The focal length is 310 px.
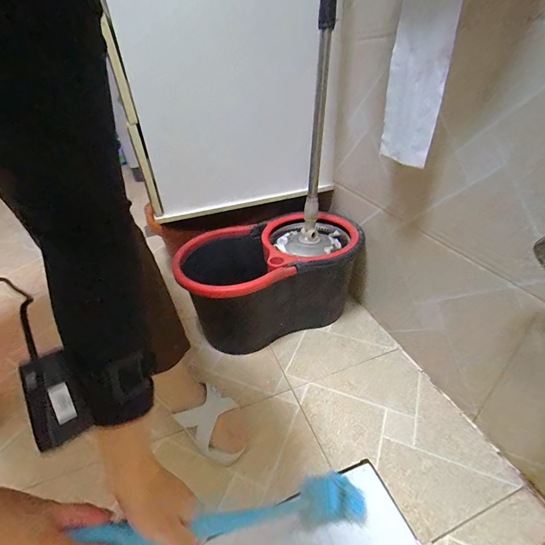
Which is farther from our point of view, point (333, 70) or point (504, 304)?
point (333, 70)

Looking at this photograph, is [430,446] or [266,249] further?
[266,249]

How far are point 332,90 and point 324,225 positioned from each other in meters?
0.31

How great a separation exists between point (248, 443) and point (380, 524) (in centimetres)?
23.2

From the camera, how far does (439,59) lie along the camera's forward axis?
1.255 feet

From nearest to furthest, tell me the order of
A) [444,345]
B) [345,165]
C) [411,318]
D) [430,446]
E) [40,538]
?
[40,538] → [430,446] → [444,345] → [411,318] → [345,165]

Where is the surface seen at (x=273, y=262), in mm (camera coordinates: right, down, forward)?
(2, -21, 641)

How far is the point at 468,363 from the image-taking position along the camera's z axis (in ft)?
1.85

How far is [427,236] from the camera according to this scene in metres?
0.56

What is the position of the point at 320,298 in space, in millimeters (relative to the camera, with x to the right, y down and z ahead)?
(111, 60, 720)

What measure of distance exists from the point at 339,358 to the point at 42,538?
0.58m

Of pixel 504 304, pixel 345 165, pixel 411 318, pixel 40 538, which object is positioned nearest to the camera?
pixel 40 538

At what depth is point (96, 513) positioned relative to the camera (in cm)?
27.0

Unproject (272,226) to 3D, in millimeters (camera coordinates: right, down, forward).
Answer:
(-1, -114, 774)

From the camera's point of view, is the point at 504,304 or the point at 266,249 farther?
the point at 266,249

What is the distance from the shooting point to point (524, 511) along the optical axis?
459mm

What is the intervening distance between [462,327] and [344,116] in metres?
0.49

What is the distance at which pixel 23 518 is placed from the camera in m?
0.23

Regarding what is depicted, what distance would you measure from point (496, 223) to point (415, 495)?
1.416 ft

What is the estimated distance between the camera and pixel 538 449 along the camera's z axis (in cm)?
46.5

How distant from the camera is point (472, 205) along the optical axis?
0.48m

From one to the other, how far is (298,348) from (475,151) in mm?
511

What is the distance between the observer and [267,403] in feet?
2.01
